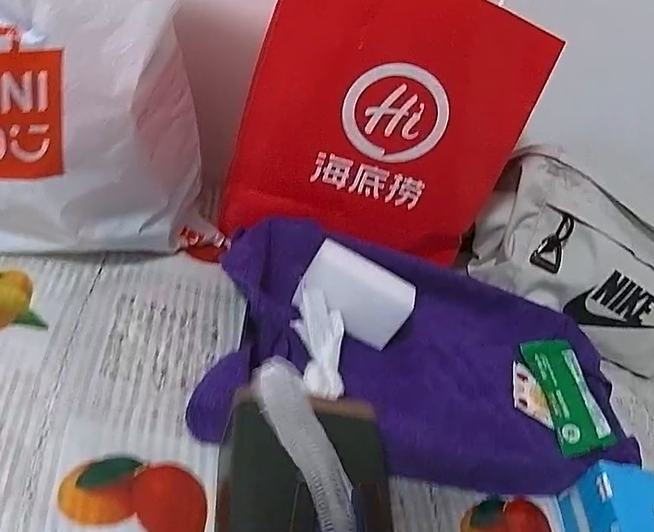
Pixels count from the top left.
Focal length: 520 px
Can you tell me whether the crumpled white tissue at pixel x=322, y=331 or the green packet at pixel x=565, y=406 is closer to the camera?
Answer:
The crumpled white tissue.
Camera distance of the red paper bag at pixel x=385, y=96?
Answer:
39.1 cm.
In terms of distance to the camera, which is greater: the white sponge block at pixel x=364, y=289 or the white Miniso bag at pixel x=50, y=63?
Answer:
The white sponge block.
